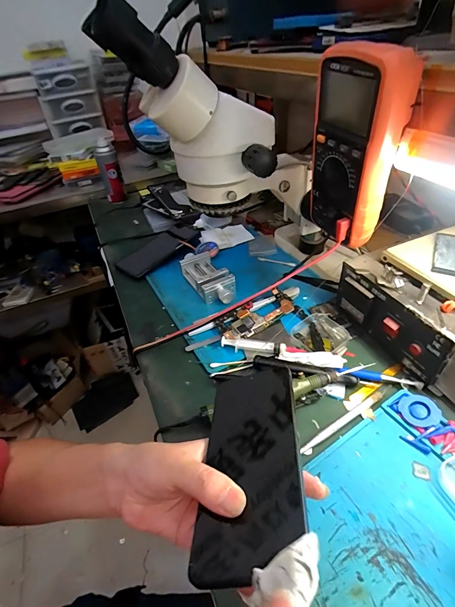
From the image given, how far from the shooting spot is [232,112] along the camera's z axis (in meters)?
0.346

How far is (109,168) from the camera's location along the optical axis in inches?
31.72

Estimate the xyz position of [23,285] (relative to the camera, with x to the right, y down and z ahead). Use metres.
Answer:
(-0.628, -0.056, 0.989)

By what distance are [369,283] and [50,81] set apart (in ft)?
3.516

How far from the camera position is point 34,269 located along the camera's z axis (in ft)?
3.298

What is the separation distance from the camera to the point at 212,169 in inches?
15.33

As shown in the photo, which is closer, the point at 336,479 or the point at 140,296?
the point at 336,479

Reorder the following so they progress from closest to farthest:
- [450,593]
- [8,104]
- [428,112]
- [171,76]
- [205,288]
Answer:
[450,593]
[428,112]
[171,76]
[205,288]
[8,104]

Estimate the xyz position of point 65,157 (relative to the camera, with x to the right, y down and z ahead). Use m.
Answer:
(-0.421, -0.379, 0.837)

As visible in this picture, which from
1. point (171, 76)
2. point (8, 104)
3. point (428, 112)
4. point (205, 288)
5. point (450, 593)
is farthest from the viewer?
point (8, 104)

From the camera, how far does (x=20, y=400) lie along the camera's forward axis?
1134mm

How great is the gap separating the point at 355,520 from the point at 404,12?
578 mm

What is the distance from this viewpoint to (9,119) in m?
1.059

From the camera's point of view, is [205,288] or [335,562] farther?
[205,288]

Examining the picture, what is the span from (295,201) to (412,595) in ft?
1.436

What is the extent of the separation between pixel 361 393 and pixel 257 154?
0.299 m

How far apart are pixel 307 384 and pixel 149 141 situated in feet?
2.799

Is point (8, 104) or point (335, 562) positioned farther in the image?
point (8, 104)

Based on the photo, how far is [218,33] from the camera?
2.146ft

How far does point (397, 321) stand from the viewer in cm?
37.6

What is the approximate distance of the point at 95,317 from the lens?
133.0 centimetres

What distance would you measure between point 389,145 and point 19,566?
1.227 metres

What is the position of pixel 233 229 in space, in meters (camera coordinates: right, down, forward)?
(0.014, -0.163, 0.706)
